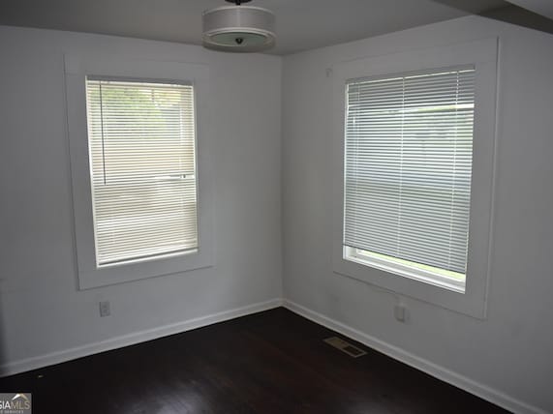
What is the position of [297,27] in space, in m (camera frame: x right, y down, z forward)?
(0.15, -1.26, 3.21)

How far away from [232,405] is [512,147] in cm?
236

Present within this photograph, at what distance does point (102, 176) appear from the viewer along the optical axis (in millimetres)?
3595

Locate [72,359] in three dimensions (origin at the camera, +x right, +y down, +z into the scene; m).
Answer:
(-1.58, 1.18, 3.57)

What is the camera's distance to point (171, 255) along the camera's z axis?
3997 mm

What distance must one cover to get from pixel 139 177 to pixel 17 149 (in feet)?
2.93

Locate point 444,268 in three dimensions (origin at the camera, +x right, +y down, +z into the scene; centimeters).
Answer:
(116, 42, 317)

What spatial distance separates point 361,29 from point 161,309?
277cm

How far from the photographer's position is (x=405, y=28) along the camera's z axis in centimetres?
323

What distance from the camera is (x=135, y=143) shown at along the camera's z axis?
3.72 metres

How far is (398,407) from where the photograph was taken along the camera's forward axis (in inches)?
115

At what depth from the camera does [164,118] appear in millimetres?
3823

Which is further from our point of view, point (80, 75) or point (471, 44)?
point (80, 75)

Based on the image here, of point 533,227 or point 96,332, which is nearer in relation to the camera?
point 533,227

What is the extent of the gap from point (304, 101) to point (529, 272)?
2.38 metres

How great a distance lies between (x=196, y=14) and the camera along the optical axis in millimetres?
2868

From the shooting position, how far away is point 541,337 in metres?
2.67

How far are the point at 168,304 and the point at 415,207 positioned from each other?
223 centimetres

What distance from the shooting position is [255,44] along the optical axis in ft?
8.70

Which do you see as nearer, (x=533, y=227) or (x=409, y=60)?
(x=533, y=227)

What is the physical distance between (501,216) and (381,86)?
1.32m
